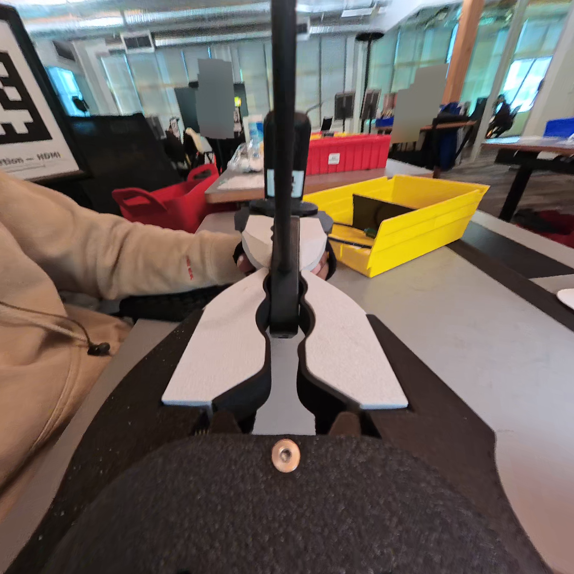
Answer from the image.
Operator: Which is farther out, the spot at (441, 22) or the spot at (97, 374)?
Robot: spot at (441, 22)
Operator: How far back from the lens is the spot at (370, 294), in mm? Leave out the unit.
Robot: 371
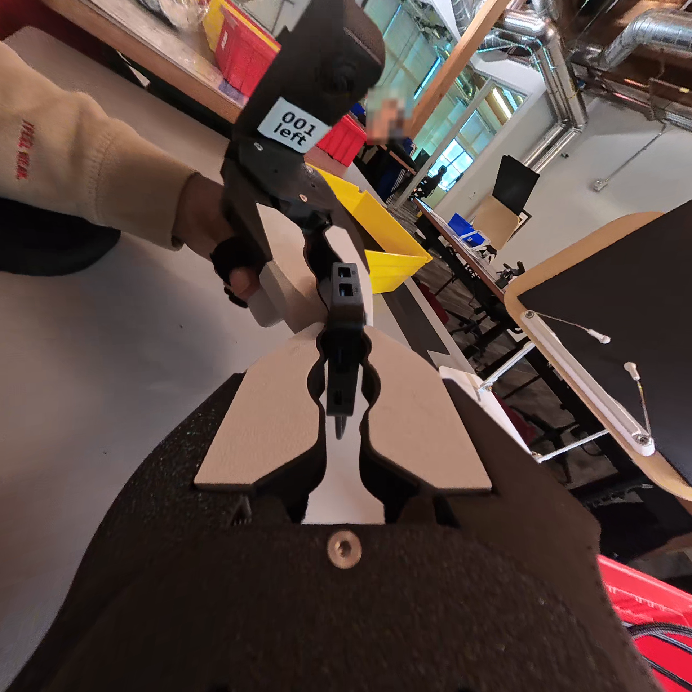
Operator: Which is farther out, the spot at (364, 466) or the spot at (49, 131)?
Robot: spot at (49, 131)
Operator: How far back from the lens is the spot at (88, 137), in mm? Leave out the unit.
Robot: 193
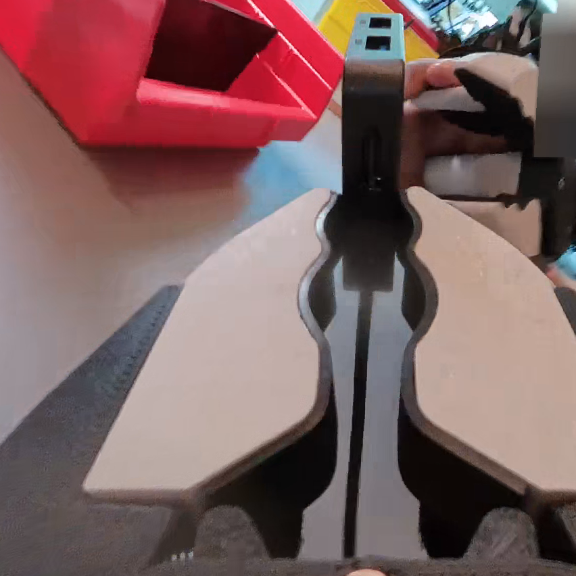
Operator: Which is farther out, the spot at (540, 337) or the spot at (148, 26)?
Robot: spot at (148, 26)
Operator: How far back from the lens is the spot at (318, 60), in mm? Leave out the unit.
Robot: 437
